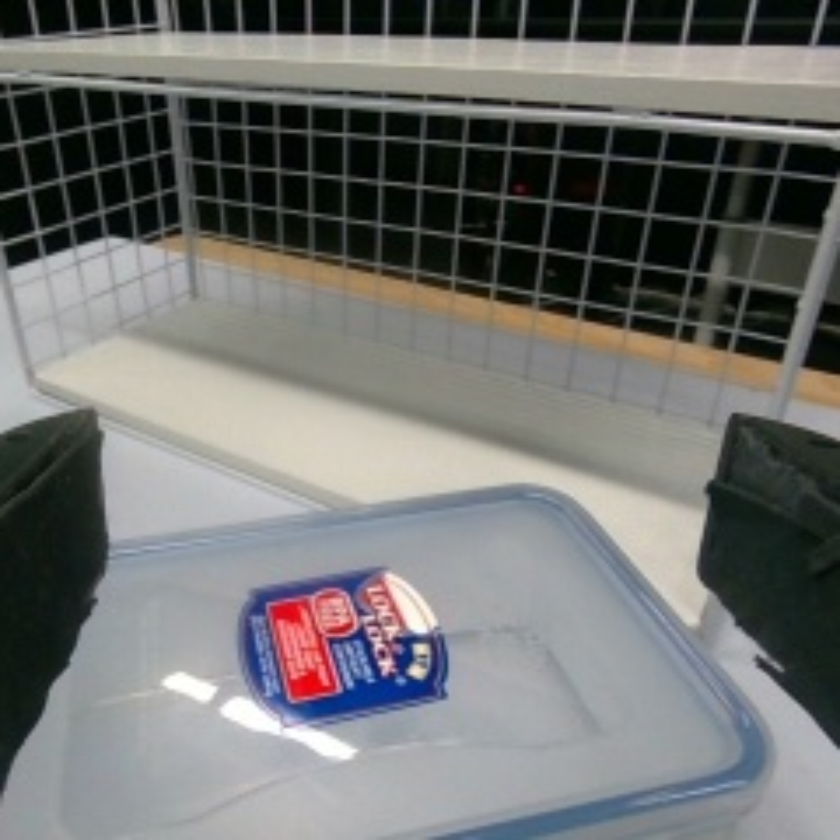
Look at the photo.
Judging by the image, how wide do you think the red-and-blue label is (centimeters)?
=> 5.5 centimeters
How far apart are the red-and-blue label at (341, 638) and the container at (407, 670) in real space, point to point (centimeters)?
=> 2.0 centimeters
